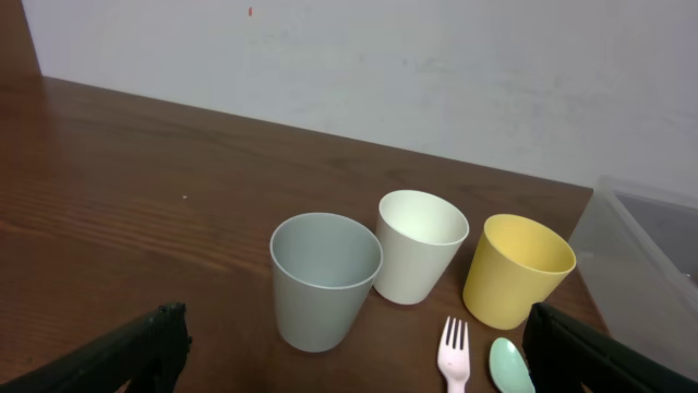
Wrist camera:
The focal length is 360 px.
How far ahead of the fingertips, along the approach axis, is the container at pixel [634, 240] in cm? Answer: 19.8 cm.
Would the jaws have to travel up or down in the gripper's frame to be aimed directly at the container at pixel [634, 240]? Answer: Down.
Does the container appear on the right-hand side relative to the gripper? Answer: Yes.
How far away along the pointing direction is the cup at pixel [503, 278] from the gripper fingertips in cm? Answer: 15.6 cm.
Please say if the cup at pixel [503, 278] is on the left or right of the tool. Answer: Right.
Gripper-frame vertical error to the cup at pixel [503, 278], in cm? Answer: 11.2 cm down.
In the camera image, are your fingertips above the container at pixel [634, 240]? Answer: No.
